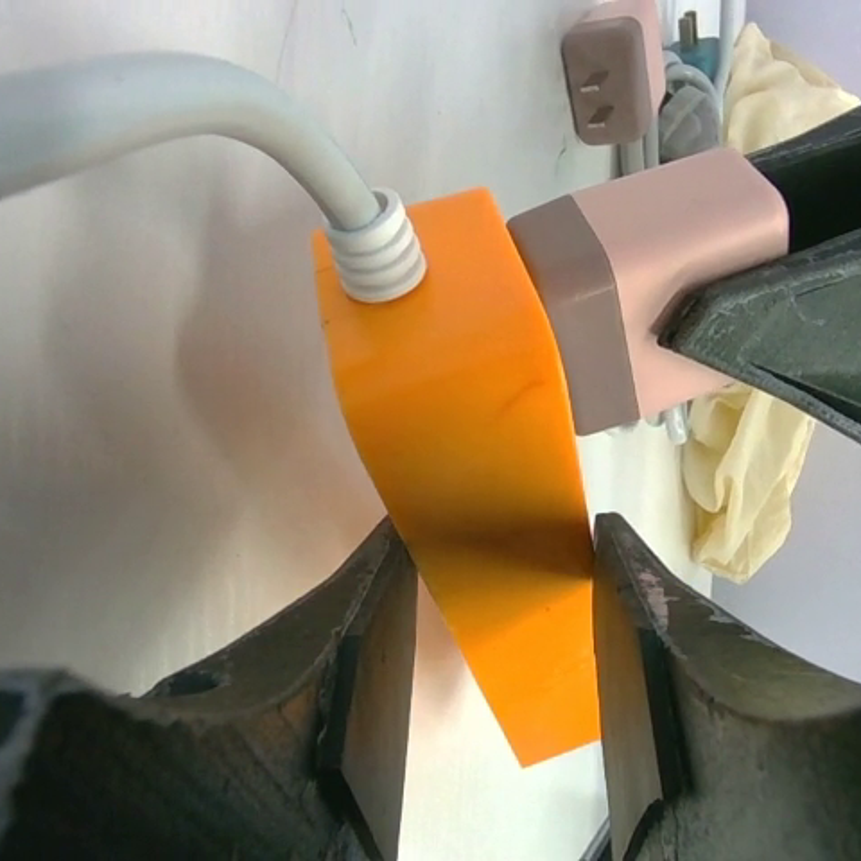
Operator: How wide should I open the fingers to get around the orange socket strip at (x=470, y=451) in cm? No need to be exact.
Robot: 3
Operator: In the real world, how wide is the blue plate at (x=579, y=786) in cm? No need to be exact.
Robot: not visible
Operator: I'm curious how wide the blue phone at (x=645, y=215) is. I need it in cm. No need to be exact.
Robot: blue phone not found
